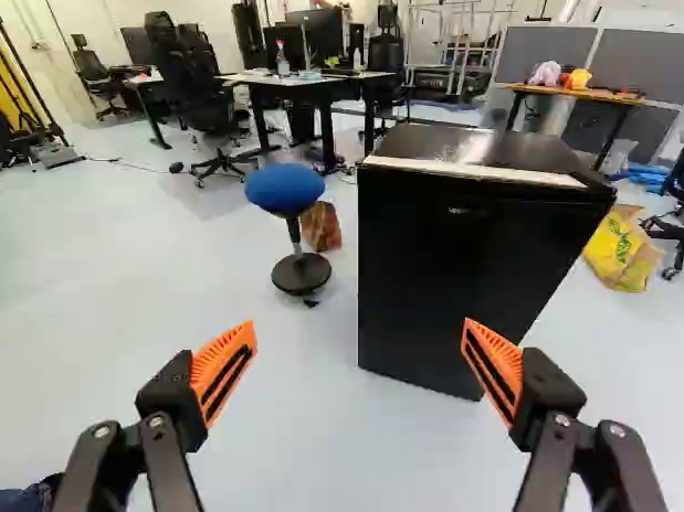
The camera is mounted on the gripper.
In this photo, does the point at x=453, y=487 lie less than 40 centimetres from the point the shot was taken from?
no
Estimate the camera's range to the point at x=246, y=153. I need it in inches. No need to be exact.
130
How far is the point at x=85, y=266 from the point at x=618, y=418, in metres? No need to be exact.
2.70
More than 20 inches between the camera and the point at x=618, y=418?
yes
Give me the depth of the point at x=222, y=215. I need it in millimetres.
2099
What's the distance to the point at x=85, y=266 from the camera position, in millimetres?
1670
